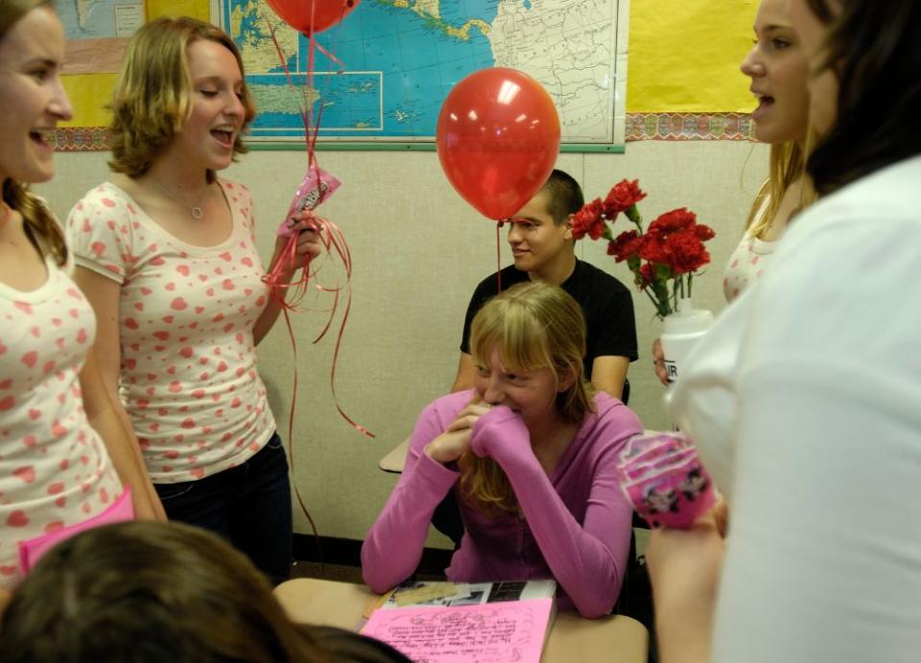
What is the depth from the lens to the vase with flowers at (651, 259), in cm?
150.5
